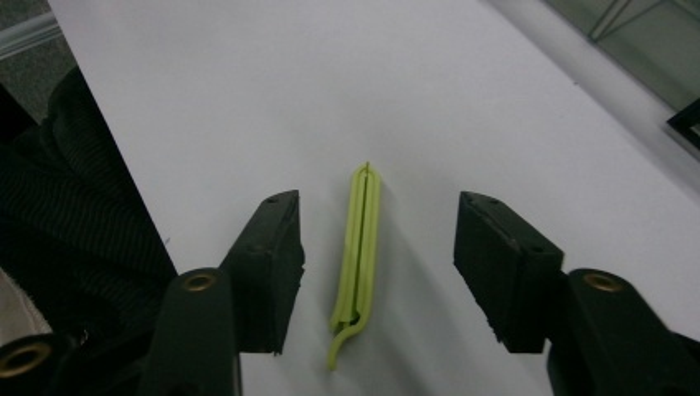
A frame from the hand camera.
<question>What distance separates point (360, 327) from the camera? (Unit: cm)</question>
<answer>11.6 cm</answer>
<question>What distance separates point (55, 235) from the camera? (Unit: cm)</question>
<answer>15.7 cm</answer>
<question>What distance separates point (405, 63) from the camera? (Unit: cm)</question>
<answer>15.7 cm</answer>
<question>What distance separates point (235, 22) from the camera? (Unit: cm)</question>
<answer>16.8 cm</answer>
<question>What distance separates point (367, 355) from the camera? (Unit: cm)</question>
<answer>11.5 cm</answer>
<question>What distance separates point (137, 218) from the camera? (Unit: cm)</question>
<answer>15.7 cm</answer>
